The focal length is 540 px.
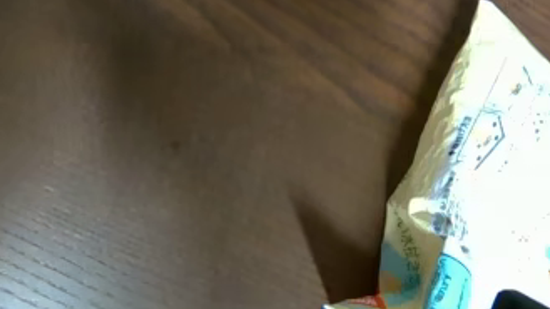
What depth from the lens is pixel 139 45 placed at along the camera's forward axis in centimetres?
25.9

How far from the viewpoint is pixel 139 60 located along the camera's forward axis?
25.9cm

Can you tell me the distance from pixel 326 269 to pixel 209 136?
9.1cm

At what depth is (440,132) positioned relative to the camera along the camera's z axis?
0.257 meters

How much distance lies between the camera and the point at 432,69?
30.3cm

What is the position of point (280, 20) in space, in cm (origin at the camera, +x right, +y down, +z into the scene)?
(0.2, -6.9, 27.9)

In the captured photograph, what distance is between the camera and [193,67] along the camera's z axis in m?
0.267

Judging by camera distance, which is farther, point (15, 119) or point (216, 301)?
point (216, 301)

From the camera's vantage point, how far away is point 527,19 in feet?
1.051

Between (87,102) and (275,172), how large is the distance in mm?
99

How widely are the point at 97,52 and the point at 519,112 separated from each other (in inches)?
7.80

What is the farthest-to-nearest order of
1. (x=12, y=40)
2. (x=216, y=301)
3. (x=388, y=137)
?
1. (x=388, y=137)
2. (x=216, y=301)
3. (x=12, y=40)

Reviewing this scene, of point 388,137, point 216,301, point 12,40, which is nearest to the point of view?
point 12,40

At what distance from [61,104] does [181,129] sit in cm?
5.9

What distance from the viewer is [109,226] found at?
255mm

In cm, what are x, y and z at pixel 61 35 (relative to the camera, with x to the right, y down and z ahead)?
(-10.3, -5.7, 24.9)

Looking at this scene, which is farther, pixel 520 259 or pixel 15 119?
pixel 520 259

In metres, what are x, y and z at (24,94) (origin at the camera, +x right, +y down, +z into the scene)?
(-0.119, -0.028, 0.244)

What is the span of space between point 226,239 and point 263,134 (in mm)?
56

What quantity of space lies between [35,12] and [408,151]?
20.3cm

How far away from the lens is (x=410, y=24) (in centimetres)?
30.0

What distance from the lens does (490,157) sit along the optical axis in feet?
0.834
